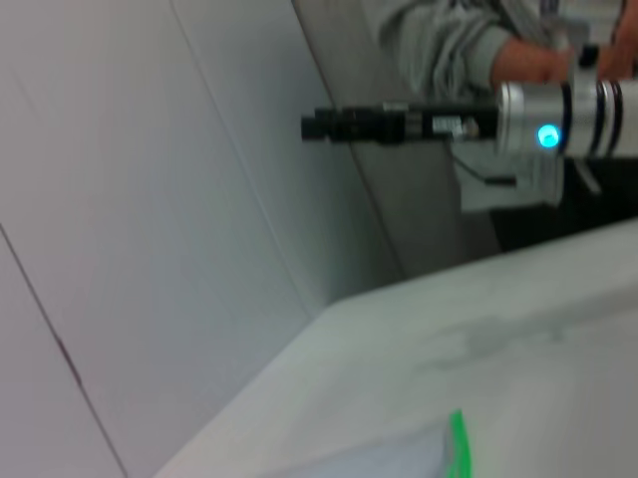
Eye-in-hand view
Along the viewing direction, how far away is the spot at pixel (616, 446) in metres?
Relative to the camera, the spot at pixel (616, 446) sits at a depth of 0.353 m.
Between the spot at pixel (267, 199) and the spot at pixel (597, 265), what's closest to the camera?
In the comparison between the spot at pixel (267, 199) and the spot at pixel (597, 265), the closer to the camera is the spot at pixel (597, 265).
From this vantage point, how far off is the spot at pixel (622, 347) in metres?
The camera is separated from the spot at pixel (622, 347) by 0.460 m.
